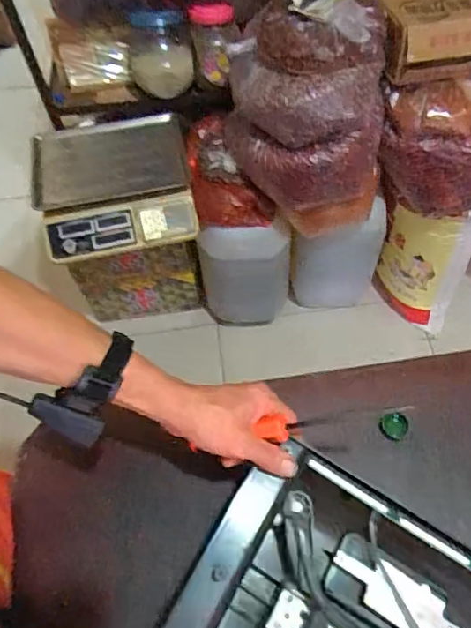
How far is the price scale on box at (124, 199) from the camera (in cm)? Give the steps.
Edge pixels: (31, 200), (189, 173)
Physical size: about 35.8 cm
Size in pixels = sqrt((189 - 31)^2 + (200 - 173)^2) = 160 px
Focal length: about 530 px
Depth = focal length * physical size / size in pixels = 530 * 35.8 / 160 = 118.6 cm
